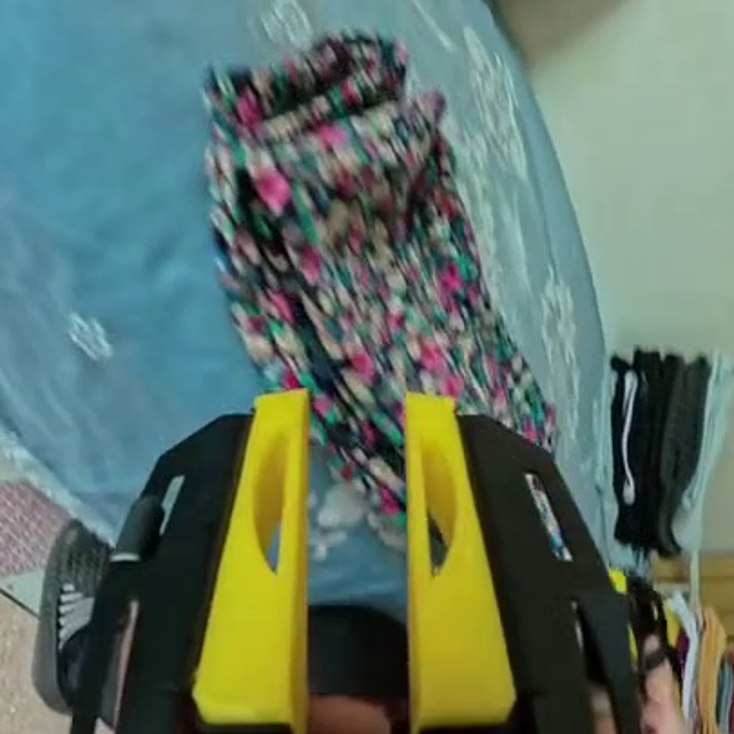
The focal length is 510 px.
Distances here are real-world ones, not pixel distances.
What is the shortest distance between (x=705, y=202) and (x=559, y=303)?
0.664m

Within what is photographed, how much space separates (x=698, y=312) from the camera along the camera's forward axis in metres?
1.476

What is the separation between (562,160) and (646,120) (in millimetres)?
270

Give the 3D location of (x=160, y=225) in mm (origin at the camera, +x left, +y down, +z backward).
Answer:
(118, -83, -275)

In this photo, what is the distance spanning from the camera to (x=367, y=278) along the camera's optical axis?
14.81 inches

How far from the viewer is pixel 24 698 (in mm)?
706

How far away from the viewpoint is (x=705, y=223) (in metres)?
1.297

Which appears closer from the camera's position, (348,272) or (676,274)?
(348,272)

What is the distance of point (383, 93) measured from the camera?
1.225 ft

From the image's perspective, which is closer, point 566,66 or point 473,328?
point 473,328

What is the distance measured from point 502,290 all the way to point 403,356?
42.5 centimetres

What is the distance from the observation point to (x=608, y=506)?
4.384 feet

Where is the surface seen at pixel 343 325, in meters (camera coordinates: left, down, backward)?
(0.016, -0.028, -0.345)

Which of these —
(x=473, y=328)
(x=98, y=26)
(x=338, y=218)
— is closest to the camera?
(x=98, y=26)

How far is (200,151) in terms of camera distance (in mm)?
286

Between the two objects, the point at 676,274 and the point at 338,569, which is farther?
the point at 676,274

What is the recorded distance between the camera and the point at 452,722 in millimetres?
57

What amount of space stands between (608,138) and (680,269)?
470mm

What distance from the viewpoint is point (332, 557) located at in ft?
1.320

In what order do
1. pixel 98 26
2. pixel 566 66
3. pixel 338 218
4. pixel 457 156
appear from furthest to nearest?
pixel 566 66
pixel 457 156
pixel 338 218
pixel 98 26

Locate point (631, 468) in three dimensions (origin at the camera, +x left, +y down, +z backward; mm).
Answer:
(-760, 277, -1327)

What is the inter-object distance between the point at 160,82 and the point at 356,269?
0.181 m

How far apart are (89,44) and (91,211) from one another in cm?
9.8
